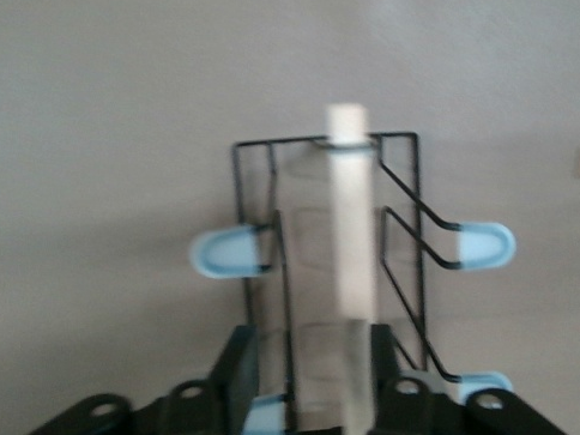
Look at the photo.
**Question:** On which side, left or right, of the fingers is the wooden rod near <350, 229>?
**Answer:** Looks like right.

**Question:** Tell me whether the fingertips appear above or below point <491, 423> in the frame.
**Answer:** In the frame, the fingertips are above point <491, 423>.

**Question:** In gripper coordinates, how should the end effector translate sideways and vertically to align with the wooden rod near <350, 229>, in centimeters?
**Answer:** Shift 1.3 centimeters right and 4.0 centimeters up.

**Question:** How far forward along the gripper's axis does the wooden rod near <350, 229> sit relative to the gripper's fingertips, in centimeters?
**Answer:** The wooden rod near <350, 229> is 1.5 centimeters ahead.

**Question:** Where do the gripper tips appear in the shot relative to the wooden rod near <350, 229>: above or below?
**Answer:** The gripper tips appear below the wooden rod near <350, 229> in the shot.

